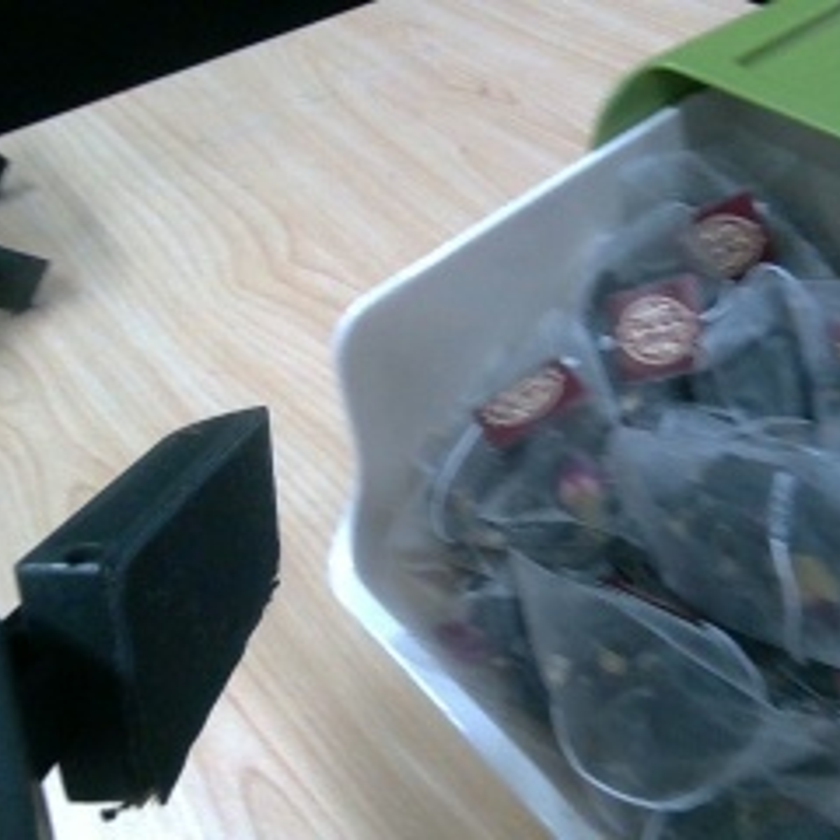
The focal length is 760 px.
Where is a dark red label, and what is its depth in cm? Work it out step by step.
Position in the image: (544, 393)
Edges: (483, 432), (572, 375)
Apparent size = √((572 - 483)² + (432 - 375)²) = 106 px
Physical size ≈ 2.0 cm
Depth = focal length · physical size / apparent size = 760 · 2.0 / 106 = 14.3 cm
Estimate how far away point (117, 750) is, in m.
0.06
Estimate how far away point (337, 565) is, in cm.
17.1
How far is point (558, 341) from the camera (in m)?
0.16
